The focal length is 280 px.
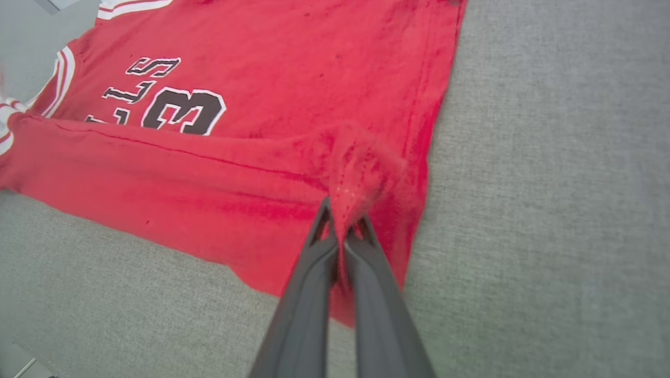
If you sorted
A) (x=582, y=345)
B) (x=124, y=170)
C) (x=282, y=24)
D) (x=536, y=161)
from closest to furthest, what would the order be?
(x=582, y=345)
(x=536, y=161)
(x=124, y=170)
(x=282, y=24)

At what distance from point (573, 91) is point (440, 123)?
71 mm

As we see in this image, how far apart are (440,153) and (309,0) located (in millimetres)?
183

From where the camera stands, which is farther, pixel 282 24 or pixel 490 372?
pixel 282 24

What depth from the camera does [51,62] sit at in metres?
0.348

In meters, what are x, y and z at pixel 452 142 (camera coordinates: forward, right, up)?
(0.148, 0.063, 0.025)

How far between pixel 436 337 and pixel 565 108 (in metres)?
0.132

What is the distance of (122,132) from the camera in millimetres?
182

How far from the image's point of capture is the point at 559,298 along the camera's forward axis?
0.113 meters

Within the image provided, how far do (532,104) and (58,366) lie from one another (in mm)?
347

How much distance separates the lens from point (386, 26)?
19.3cm

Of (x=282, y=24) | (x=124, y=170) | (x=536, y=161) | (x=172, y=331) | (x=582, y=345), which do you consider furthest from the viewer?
(x=282, y=24)

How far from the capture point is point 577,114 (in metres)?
0.137

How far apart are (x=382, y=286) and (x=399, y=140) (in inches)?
4.00

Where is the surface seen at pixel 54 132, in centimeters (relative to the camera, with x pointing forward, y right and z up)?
(20.5, -21.3, 4.3)

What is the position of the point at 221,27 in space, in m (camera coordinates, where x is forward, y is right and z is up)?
(0.254, -0.105, 0.149)

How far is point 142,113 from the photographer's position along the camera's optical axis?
0.227 meters

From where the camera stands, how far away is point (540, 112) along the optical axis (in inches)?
5.61

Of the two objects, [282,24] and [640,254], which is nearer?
[640,254]

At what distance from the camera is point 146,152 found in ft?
0.558

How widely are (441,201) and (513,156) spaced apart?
0.140 ft

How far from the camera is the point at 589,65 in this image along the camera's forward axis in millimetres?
146

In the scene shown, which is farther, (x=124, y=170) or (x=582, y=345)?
(x=124, y=170)
